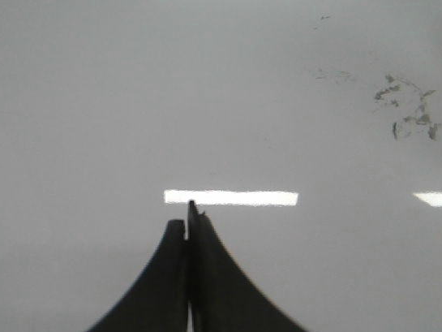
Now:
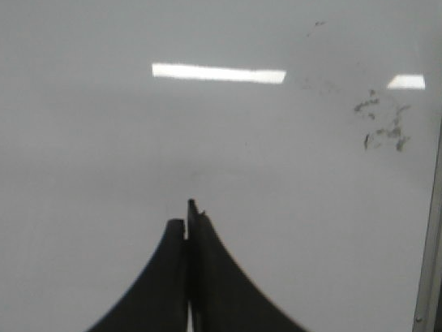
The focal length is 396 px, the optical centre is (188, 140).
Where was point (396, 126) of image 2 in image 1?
[424, 112]
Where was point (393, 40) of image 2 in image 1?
[401, 30]
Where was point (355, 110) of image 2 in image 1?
[376, 99]
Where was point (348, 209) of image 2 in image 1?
[389, 209]
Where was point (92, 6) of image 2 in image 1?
[105, 15]
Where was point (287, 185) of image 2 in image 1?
[314, 183]
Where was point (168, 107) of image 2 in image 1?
[179, 104]
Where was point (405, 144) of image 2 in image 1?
[438, 131]
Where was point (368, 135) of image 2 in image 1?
[395, 123]
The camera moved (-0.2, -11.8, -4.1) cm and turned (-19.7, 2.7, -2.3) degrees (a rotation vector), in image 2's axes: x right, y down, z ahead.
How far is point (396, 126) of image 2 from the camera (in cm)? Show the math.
Same point in image 1: (424, 112)
Lens distortion: small
With the camera's turn undone = (424, 112) rotated by (19.7, -2.7, 2.3) degrees = (421, -21)
Shift in y = -21 - 126 = -147 px
Pixels from centre = -21 - 140 = -161 px
Depth = (focal length * move down - pixels from centre * move ahead) / shift = (396 * (-11.8) - (-161) * (-4.1)) / (-147) = (-4672.8 - 660.1) / (-147) = -5332.9 / (-147) = 36.3 cm
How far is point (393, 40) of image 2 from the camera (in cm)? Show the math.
Same point in image 1: (401, 30)
Lens distortion: small
With the camera's turn undone = (401, 30) rotated by (19.7, -2.7, 2.3) degrees = (419, -123)
Shift in y = -123 - 40 = -163 px
Pixels from centre = -123 - 140 = -263 px
Depth = (focal length * move down - pixels from centre * move ahead) / shift = (396 * (-11.8) - (-263) * (-4.1)) / (-163) = (-4672.8 - 1078.3) / (-163) = -5751.1 / (-163) = 35.3 cm
